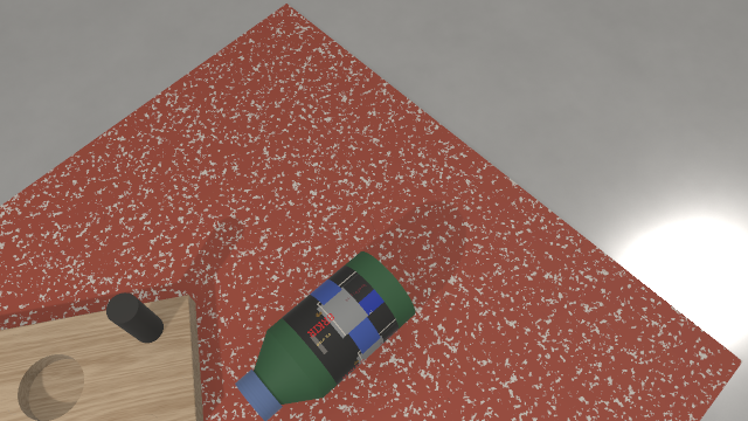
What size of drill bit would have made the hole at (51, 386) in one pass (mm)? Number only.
42
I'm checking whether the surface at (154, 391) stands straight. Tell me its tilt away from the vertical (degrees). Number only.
90
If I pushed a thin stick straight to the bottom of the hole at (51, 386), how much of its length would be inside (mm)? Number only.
13
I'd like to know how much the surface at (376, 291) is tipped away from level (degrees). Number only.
14
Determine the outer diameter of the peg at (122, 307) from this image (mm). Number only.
19
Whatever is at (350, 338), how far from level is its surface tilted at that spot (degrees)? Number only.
37
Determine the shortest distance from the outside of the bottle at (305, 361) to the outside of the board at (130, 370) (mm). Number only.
29
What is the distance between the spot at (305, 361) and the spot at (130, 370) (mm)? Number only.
122
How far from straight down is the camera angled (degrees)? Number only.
26
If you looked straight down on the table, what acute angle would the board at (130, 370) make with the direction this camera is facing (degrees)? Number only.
80
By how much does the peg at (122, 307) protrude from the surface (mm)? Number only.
47
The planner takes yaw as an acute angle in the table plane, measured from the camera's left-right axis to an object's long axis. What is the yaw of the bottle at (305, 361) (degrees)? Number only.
42
